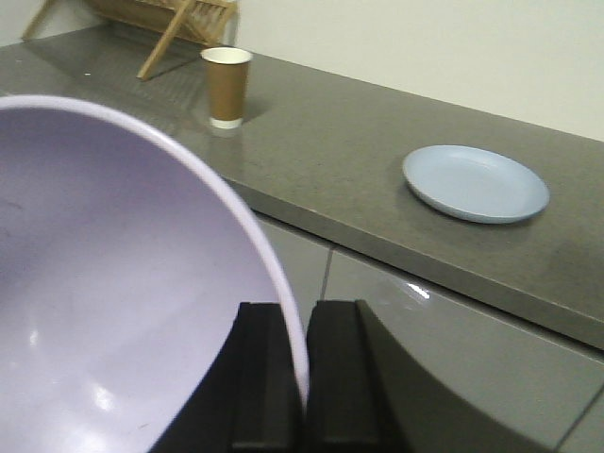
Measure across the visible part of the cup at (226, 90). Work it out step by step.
Actual size ≈ 15.5 cm
Edges: (226, 47), (226, 128)
Size in pixels = 128 − 47 = 81 px
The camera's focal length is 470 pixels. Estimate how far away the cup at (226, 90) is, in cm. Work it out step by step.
Depth = focal length × actual size / size in pixels = 470 × 15.5 / 81 = 89.9 cm
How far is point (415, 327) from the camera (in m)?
0.72
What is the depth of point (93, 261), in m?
0.17
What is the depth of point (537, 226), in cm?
71.9
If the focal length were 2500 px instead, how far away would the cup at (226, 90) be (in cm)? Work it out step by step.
Depth = focal length × actual size / size in pixels = 2500 × 15.5 / 81 = 478.4 cm
